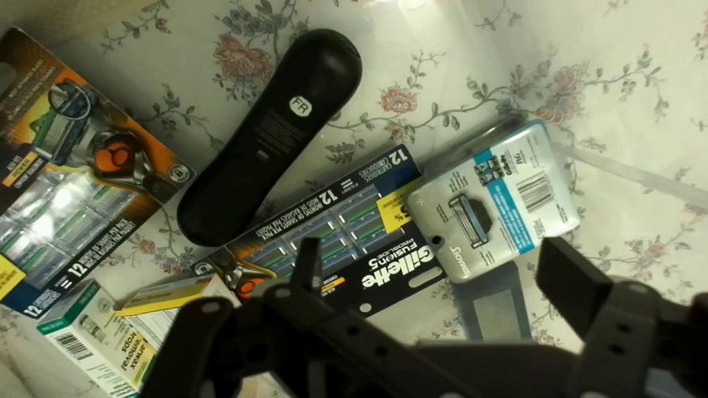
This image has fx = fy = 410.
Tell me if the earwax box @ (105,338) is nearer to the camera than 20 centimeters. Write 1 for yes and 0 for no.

0

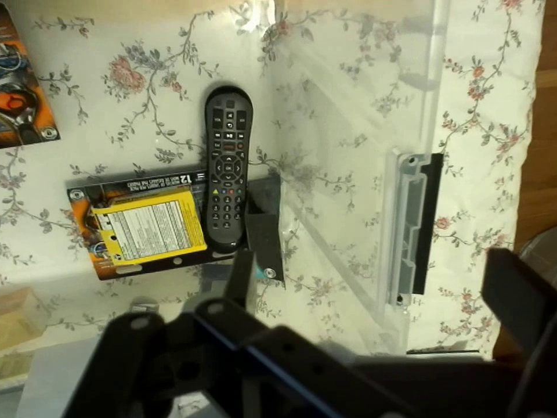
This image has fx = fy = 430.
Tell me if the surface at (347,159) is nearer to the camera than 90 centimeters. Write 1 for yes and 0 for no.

1

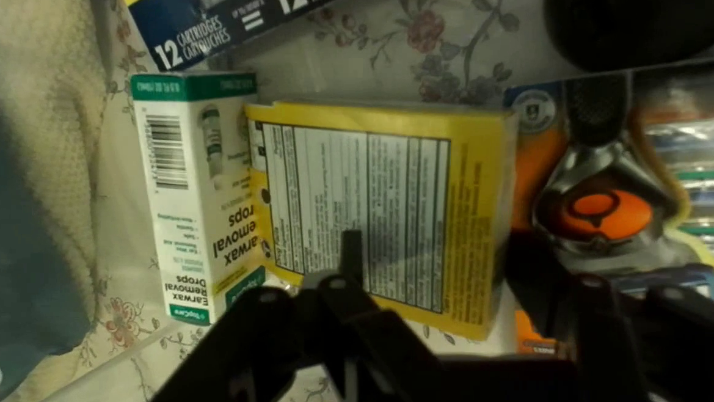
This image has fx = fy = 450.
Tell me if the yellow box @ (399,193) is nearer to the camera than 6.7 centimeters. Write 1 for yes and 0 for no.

0

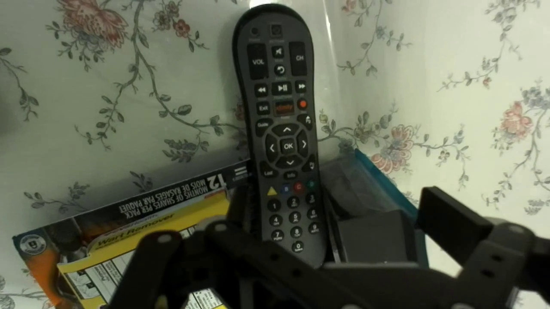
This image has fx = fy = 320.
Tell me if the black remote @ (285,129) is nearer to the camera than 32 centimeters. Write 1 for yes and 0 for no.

1

